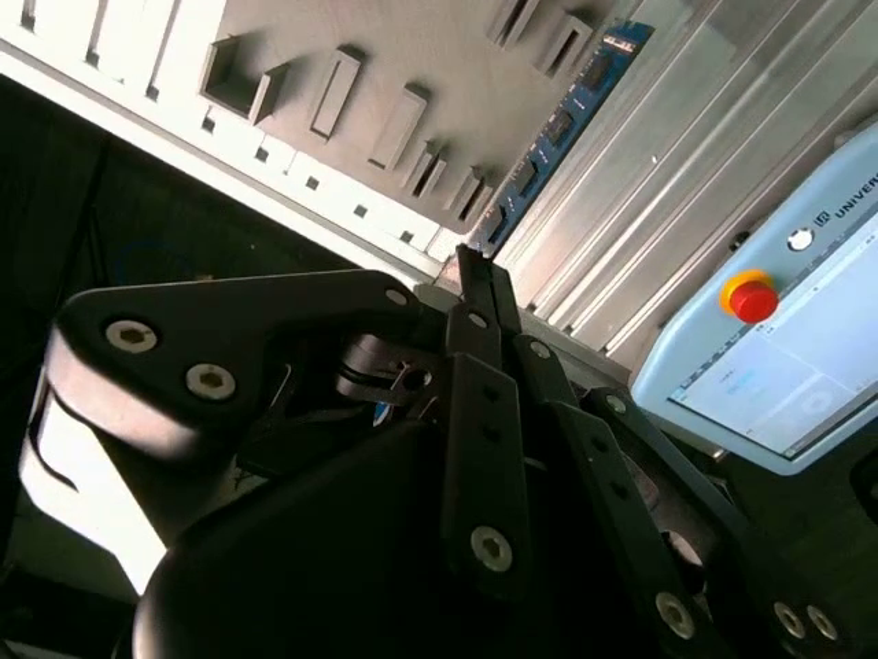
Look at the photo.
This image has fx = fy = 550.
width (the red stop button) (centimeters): 3
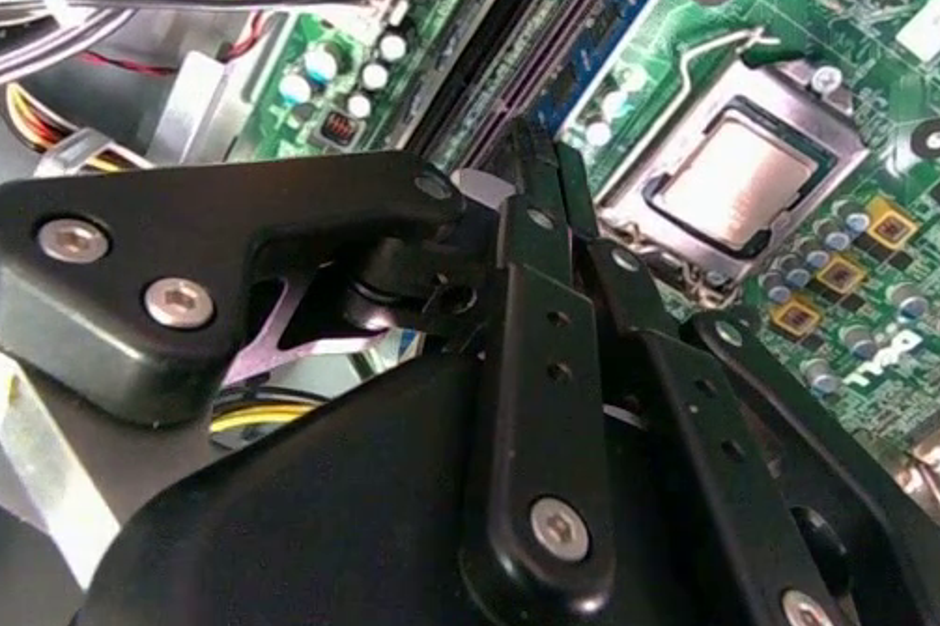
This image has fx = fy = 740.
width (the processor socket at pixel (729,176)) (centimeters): 6
